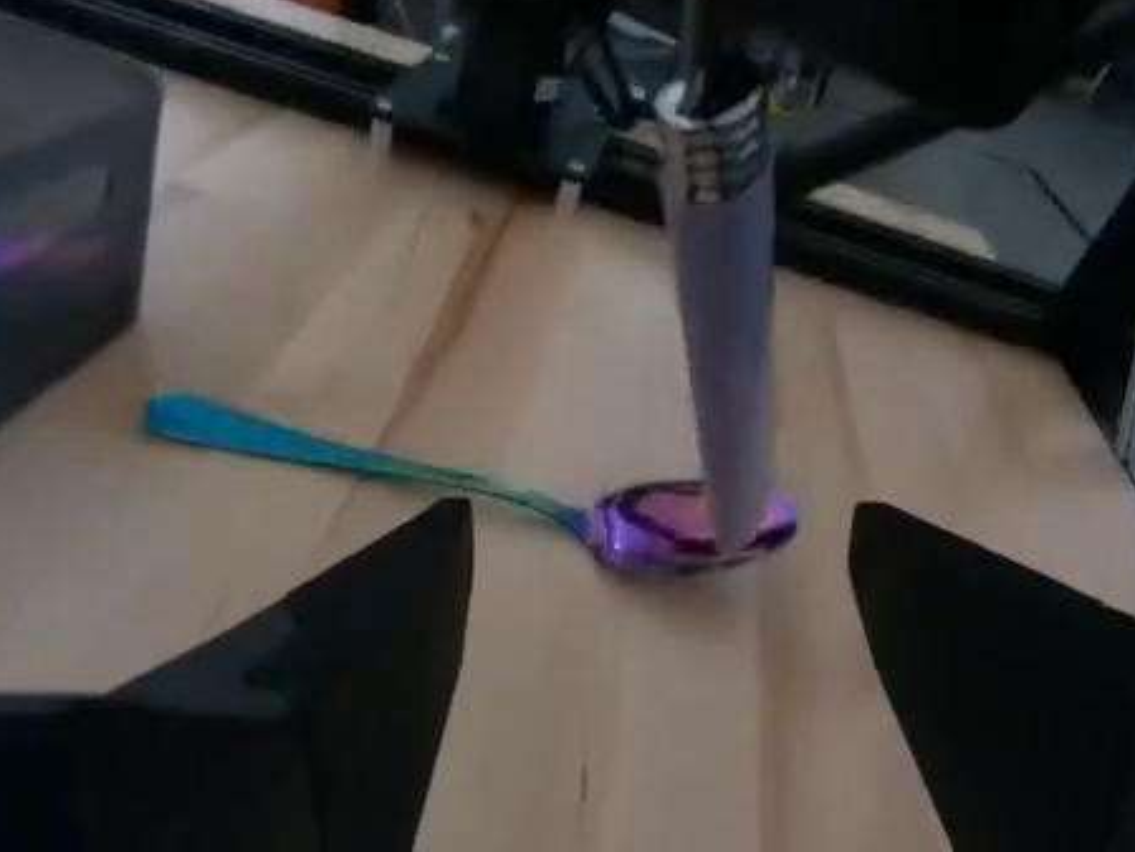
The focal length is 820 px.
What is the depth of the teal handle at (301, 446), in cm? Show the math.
Real size: about 13.6 cm
Edge pixels: (146, 409), (581, 514)
Apparent size = sqrt((581 - 146)^2 + (514 - 409)^2) = 447 px
Distance = focal length * real size / apparent size = 820 * 13.6 / 447 = 24.9 cm
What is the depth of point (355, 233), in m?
0.359
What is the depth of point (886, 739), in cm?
22.9
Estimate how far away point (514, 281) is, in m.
0.365
